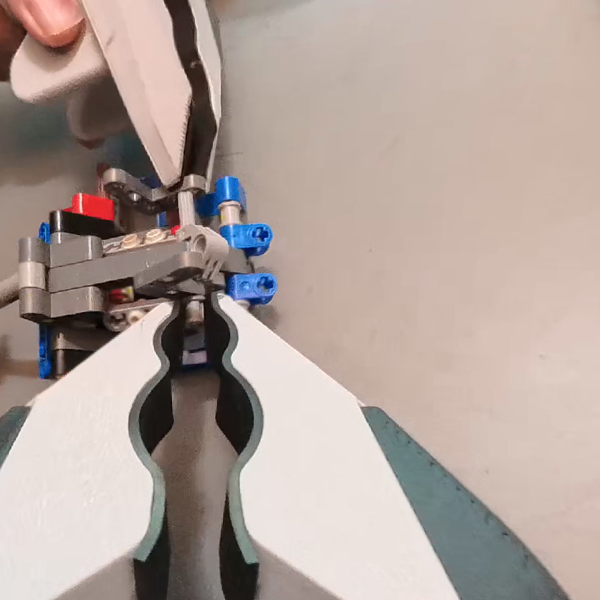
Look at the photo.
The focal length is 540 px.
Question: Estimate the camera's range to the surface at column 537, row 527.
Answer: around 13.0 centimeters

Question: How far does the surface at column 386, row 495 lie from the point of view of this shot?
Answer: around 7.9 centimeters

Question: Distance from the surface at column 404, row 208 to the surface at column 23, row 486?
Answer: around 14.1 centimeters

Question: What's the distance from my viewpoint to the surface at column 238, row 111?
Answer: around 22.3 centimeters

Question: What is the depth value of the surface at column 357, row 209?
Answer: around 18.4 centimeters

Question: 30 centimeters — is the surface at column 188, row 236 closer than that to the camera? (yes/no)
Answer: yes

